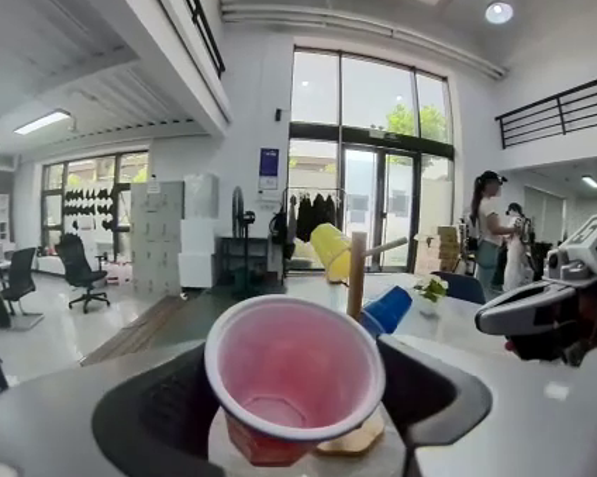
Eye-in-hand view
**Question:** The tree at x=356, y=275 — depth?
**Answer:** Estimated at 27.6 cm.

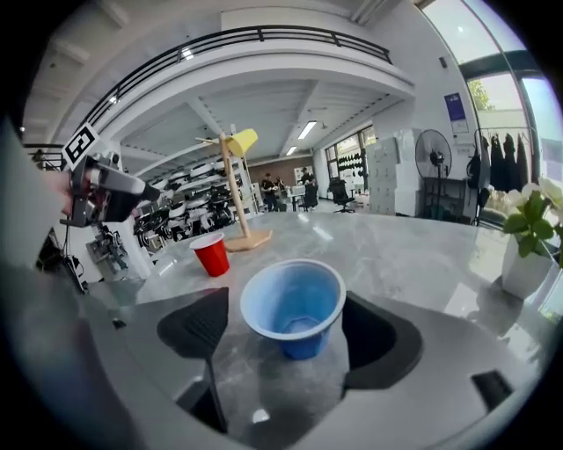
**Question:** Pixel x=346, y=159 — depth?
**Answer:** Estimated at 450.2 cm.

